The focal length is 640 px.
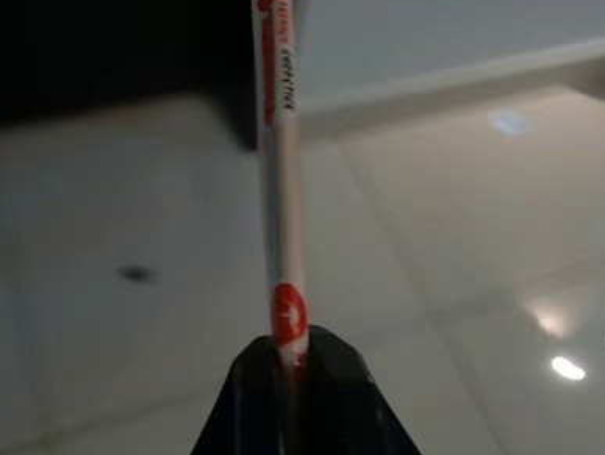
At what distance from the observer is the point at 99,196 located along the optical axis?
3.269ft

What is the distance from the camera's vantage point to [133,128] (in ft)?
3.597

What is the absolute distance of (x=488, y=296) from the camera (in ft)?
3.390

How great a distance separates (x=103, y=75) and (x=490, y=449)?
31.65 inches

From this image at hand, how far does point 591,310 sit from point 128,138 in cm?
80.7

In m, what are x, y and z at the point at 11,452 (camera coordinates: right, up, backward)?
(-0.385, -0.298, -0.796)

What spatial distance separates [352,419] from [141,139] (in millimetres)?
1062

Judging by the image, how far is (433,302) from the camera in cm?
100.5

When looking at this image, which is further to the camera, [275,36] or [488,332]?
[488,332]

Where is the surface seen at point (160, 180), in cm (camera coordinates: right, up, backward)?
(-23.5, 7.7, -103.9)

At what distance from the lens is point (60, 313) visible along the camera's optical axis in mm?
880

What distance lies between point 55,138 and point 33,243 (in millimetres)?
210

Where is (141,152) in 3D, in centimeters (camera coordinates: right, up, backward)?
(-27.4, 12.7, -106.9)

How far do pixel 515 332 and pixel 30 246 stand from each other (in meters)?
0.749

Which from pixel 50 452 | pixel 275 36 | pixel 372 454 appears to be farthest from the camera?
pixel 50 452

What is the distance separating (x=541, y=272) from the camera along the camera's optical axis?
1081 millimetres

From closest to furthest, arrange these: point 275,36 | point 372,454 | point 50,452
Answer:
1. point 372,454
2. point 275,36
3. point 50,452

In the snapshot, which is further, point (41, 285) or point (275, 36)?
point (41, 285)

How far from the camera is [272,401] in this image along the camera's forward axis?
3.24 inches

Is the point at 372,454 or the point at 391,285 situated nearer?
the point at 372,454

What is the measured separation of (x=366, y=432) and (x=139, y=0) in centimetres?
92.8

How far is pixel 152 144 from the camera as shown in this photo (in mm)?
1083

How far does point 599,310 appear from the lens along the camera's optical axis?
3.479 ft
